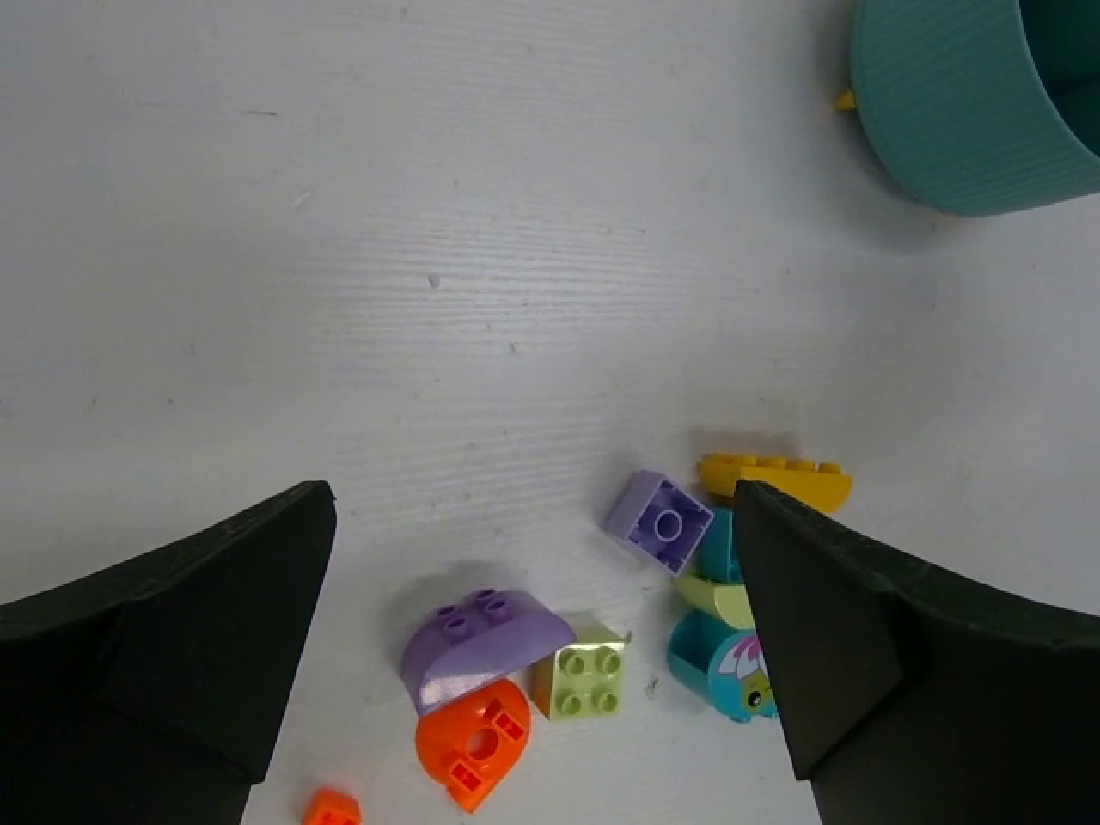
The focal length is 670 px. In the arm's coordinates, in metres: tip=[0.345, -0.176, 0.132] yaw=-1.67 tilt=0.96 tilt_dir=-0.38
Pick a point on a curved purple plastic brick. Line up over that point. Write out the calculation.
Curved purple plastic brick: pixel (494, 635)
Going straight down, the gripper lands at: (425, 469)
Offset right in the image ~ 0.020 m
Offset up in the image ~ -0.060 m
Image right, in the arm's axes = (cos(yaw), sin(yaw)) = (cos(-1.67), sin(-1.67)) = (-0.099, -0.995)
Image up, in the arm's axes = (-sin(yaw), cos(yaw)) = (0.995, -0.099)
Move = offset right * image right + offset up * image up = 0.020 * (-0.099, -0.995) + (-0.060) * (0.995, -0.099) = (-0.062, -0.014) m
New position = tip + move = (0.345, -0.176) + (-0.062, -0.014) = (0.283, -0.190) m
Length of the move = sqrt((-0.062)**2 + (-0.014)**2) = 0.064 m
Lined up to begin with (within 0.02 m)? 0.064 >= 0.02, so no
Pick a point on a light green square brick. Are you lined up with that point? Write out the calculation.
Light green square brick: pixel (578, 679)
Going straight down, the gripper lands at: (425, 469)
Offset right in the image ~ 0.059 m
Offset up in the image ~ -0.086 m
Image right, in the arm's axes = (cos(yaw), sin(yaw)) = (cos(-1.67), sin(-1.67)) = (-0.099, -0.995)
Image up, in the arm's axes = (-sin(yaw), cos(yaw)) = (0.995, -0.099)
Move = offset right * image right + offset up * image up = 0.059 * (-0.099, -0.995) + (-0.086) * (0.995, -0.099) = (-0.091, -0.050) m
New position = tip + move = (0.345, -0.176) + (-0.091, -0.050) = (0.254, -0.226) m
Length of the move = sqrt((-0.091)**2 + (-0.050)**2) = 0.104 m
Lined up (within 0.02 m)? 0.104 >= 0.02, so no
